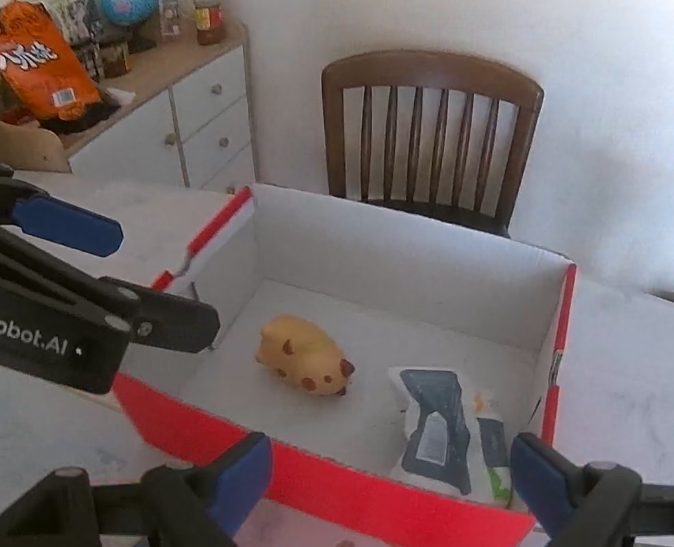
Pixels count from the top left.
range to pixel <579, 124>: 98 cm
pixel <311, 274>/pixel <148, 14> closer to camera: pixel <311, 274>
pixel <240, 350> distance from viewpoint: 43 cm
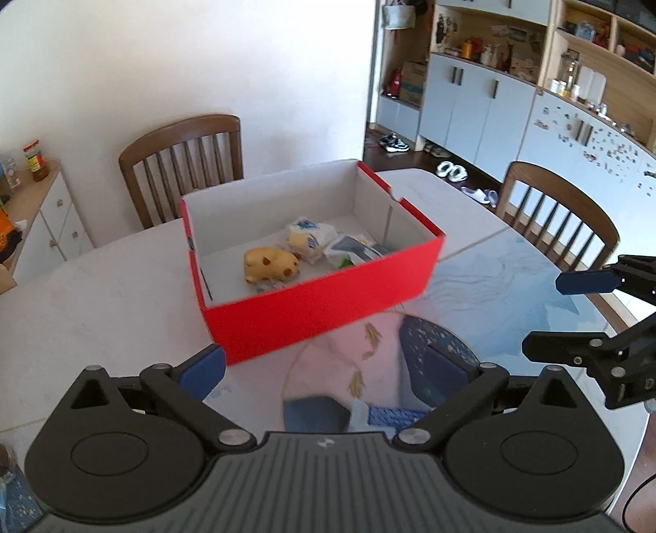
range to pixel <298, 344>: 35 cm
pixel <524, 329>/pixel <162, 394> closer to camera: pixel <162, 394>
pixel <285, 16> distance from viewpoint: 80 cm
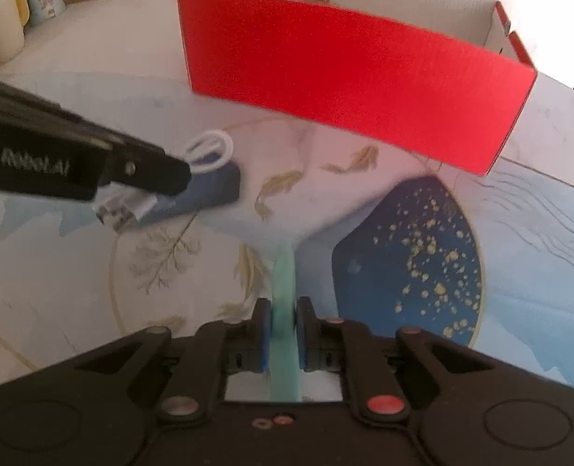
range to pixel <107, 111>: 30 cm
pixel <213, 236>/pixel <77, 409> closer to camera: pixel <77, 409>
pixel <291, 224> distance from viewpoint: 22 cm
